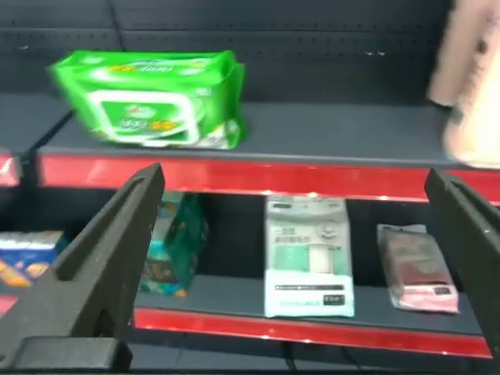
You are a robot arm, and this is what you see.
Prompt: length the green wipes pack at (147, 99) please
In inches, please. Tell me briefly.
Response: Looks like 7.4in.

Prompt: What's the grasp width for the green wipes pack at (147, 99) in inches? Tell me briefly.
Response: Around 4.0in across.

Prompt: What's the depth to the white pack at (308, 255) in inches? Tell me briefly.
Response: 26.0in, roughly.

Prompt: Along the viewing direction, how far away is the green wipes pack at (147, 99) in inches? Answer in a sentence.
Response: It's 14.0in away.

